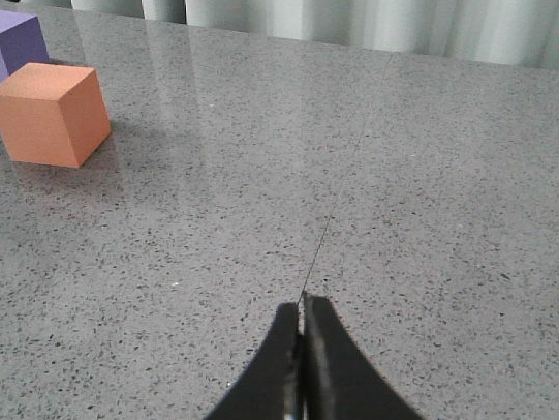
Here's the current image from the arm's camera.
Nearer to camera: the spot at (x=460, y=154), or the spot at (x=517, y=24)?
A. the spot at (x=517, y=24)
B. the spot at (x=460, y=154)
B
Find the distance between the spot at (x=517, y=24) and the spot at (x=521, y=416).
A. 22.0 centimeters
B. 47.7 centimeters
C. 10.2 centimeters
B
Check: the spot at (x=215, y=111) nearer than 100 centimeters to camera?
A. Yes
B. No
A
Estimate depth: the spot at (x=407, y=0).
A. 59.5 centimeters
B. 39.9 centimeters
A
Estimate depth: the spot at (x=506, y=115).
A. 50.2 centimeters
B. 109.5 centimeters
A
Which sits further from the lens, the spot at (x=320, y=293) or the spot at (x=521, y=416)?
A. the spot at (x=521, y=416)
B. the spot at (x=320, y=293)
B
dist the spot at (x=320, y=293) to the spot at (x=460, y=154)?
A. 5.9 centimeters
B. 11.1 centimeters
C. 20.9 centimeters
C
Kindly provide the distance between the spot at (x=215, y=111) and the spot at (x=506, y=115).
A. 45.0 centimeters
B. 29.0 centimeters
B
